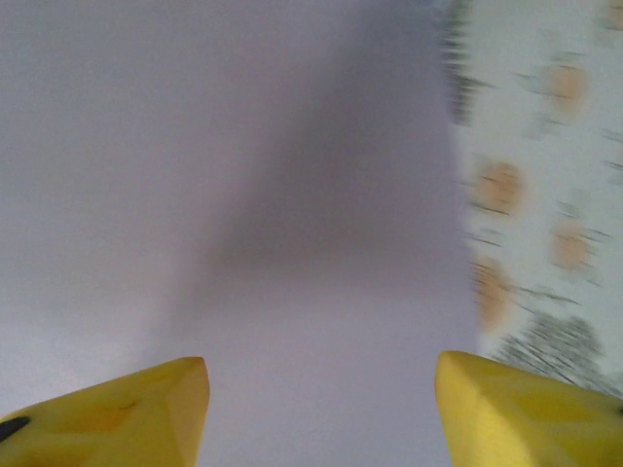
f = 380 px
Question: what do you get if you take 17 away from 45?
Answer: 45 minus 17 is 28.

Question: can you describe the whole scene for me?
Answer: a plain, pale lilac surface fills most of the view, with a soft shadow across it. along the right side there's a whitish material with a blurry pattern of orange blobs and grey sprigs. two yellow gripper fingers poke in from the bottom corners.

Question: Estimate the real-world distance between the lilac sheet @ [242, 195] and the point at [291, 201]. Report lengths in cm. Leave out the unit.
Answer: 1.5

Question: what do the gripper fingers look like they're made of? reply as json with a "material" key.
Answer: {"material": "plastic"}

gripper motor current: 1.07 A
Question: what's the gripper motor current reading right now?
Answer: 1.07 A

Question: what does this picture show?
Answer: it's a close, blurry view of a smooth pale purple surface next to a patterned white one, with yellow gripper fingers at the bottom.

